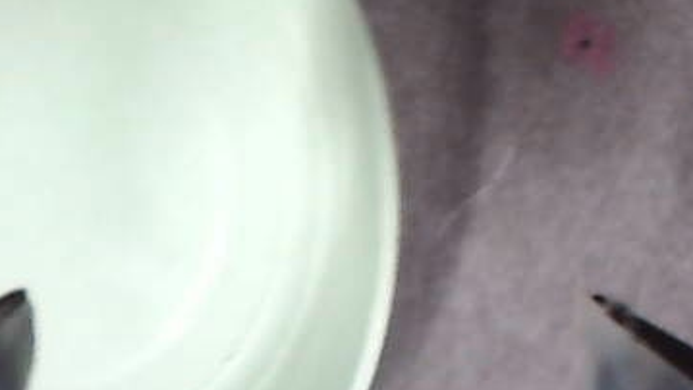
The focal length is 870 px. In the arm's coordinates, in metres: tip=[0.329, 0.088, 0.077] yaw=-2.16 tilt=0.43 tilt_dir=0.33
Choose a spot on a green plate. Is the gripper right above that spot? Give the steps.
Green plate: at (20, 130)
Where the gripper would land: (429, 255)
Gap right in the picture ≈ -0.100 m
Gap up in the picture ≈ 0.021 m
Picture right, in the arm's axes = (cos(yaw), sin(yaw)) = (cos(-2.16), sin(-2.16)) = (-0.556, -0.831)
Picture up, in the arm's axes = (-sin(yaw), cos(yaw)) = (0.831, -0.556)
Move = gap right × picture right + gap up × picture up = -0.100 × (-0.556, -0.831) + 0.021 × (0.831, -0.556) = (0.073, 0.071) m
Target = tip + move = (0.329, 0.088) + (0.073, 0.071) = (0.402, 0.159) m
Length of the move = √(0.073² + 0.071²) = 0.102 m
Lined up (within 0.02 m)? 0.102 ≥ 0.02, so no
